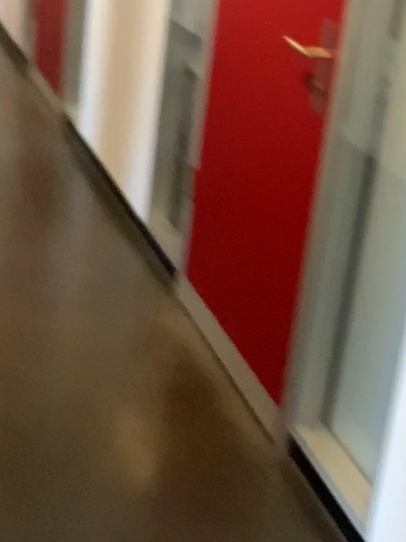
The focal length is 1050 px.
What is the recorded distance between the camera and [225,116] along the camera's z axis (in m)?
2.89

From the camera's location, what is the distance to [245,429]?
287 cm

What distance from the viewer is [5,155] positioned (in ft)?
16.1

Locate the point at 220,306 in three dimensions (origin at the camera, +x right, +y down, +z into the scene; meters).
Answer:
(0.05, 0.11, 3.13)

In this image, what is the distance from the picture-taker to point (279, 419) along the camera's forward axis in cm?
291

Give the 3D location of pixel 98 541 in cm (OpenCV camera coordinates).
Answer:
(-23, 60, 241)

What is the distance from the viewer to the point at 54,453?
2.70m

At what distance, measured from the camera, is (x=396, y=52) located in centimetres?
242

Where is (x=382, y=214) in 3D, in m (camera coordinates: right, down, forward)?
(0.43, -0.14, 2.49)

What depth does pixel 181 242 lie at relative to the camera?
3356mm

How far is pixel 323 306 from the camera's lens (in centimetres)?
269

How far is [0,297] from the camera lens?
11.6 feet
